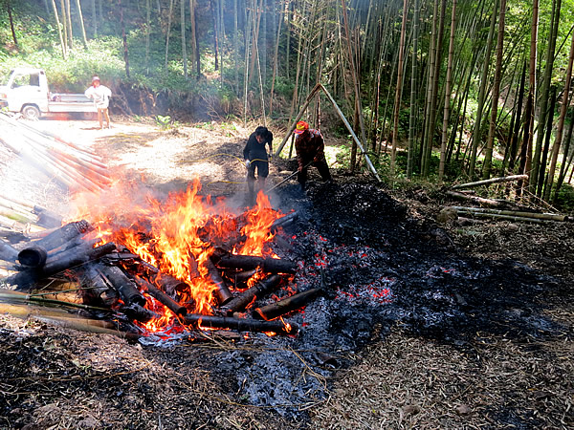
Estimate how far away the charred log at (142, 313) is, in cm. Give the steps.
Edge pixels: (119, 309), (160, 316)
Physical span: about 41.0 cm
Apparent span = sqrt((160 - 119)^2 + (316 - 309)^2) = 42 px
Focal length: about 370 px
Distance from the camera = focal length * physical span / apparent span = 370 * 41.0 / 42 = 361.2 cm
